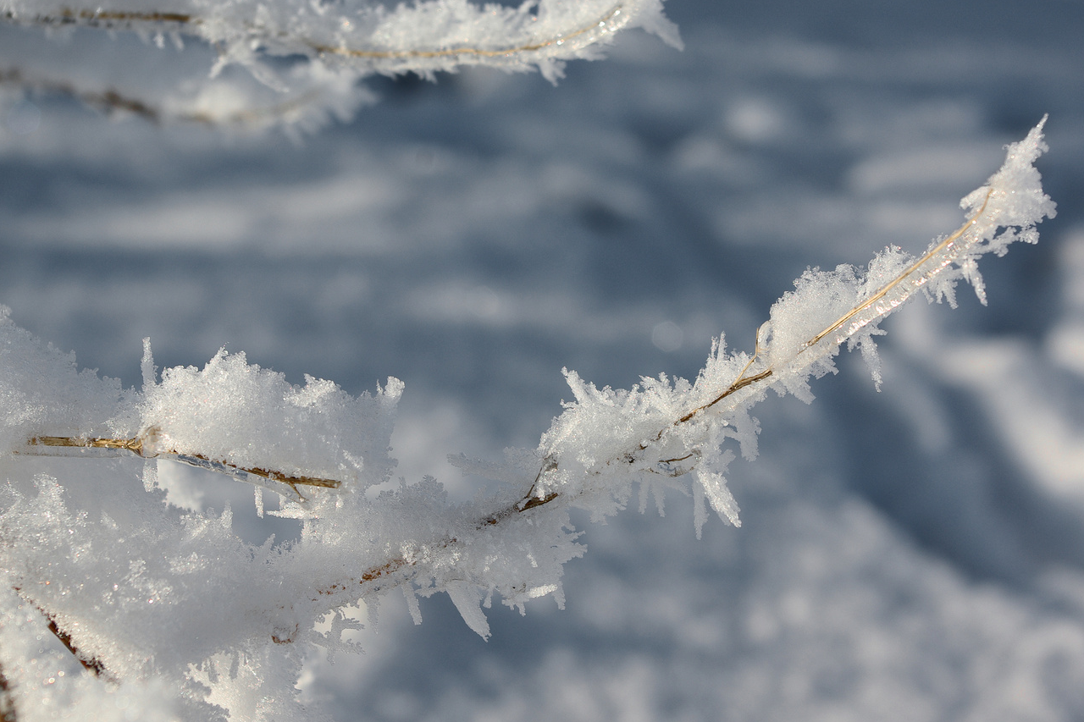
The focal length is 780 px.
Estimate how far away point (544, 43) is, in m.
0.107
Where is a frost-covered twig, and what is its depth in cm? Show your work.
Position in the image: (739, 383)
Opposite edges: (362, 579), (1040, 192)
Apparent size = √((1040 - 362)² + (579 - 192)²) = 781 px
Real size ≈ 8.0 cm
Distance = focal length × real size / apparent size = 780 × 8.0 / 781 = 8.0 cm
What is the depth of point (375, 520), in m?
0.085
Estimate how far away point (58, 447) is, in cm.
8.5
